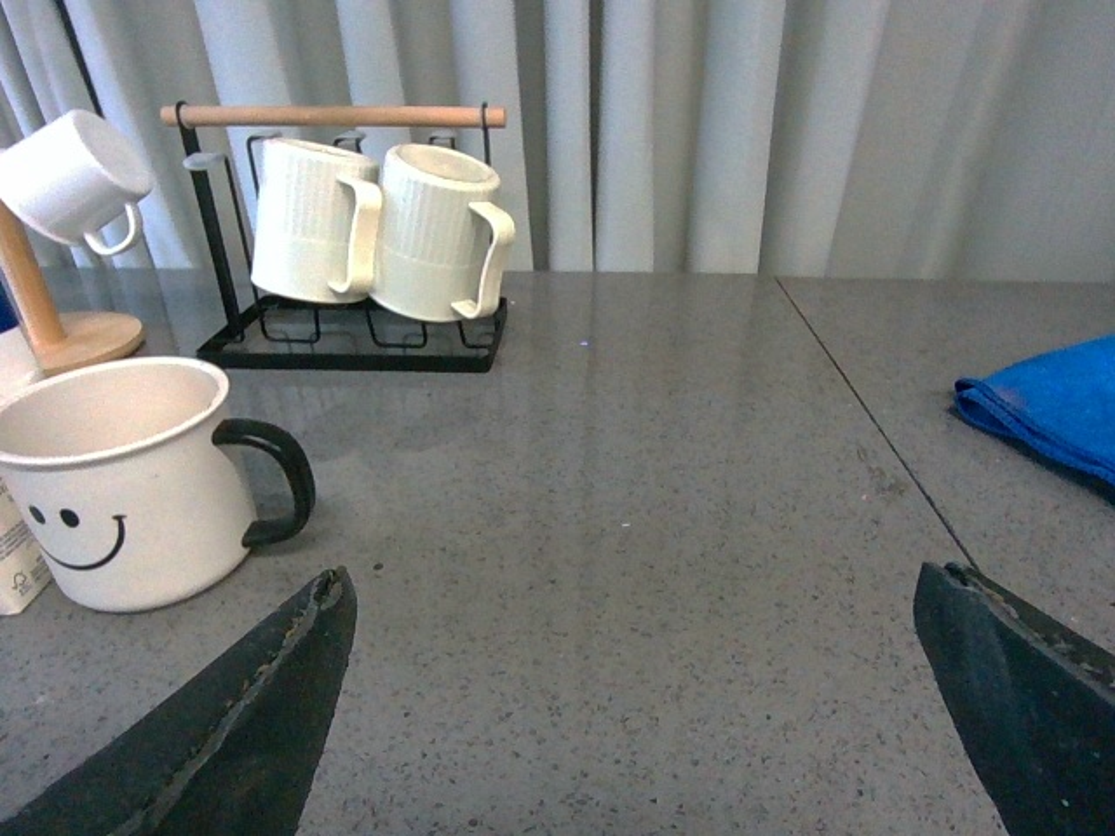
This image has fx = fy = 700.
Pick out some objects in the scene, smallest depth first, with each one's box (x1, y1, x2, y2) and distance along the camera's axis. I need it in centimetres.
1. white mug: [0, 357, 315, 611]; 27.0 cm
2. white box: [0, 481, 52, 615]; 31.1 cm
3. blue cloth: [955, 336, 1115, 484]; 42.7 cm
4. white mug: [331, 143, 514, 322]; 45.0 cm
5. white mug: [251, 138, 378, 305]; 45.6 cm
6. white mug: [0, 110, 155, 256]; 46.9 cm
7. wooden mug stand: [0, 200, 145, 376]; 55.3 cm
8. black wire mug rack: [160, 101, 507, 373]; 59.1 cm

